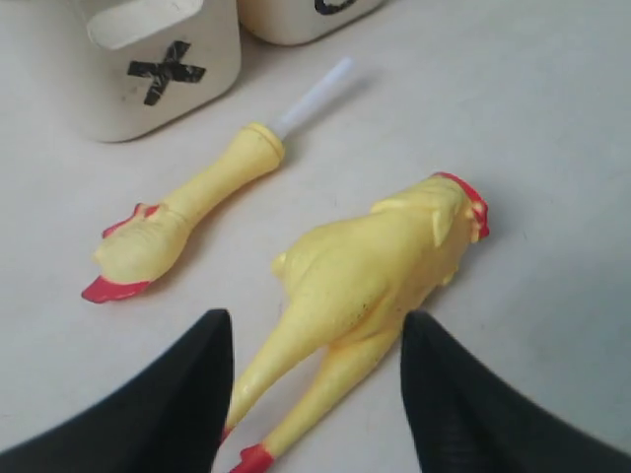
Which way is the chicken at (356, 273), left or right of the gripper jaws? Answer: Right
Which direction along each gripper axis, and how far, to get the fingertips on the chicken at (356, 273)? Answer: Right 19 millimetres, down 38 millimetres, forward 111 millimetres
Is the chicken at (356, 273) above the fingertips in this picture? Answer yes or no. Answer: Yes
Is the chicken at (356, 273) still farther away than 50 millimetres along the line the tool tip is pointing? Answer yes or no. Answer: Yes
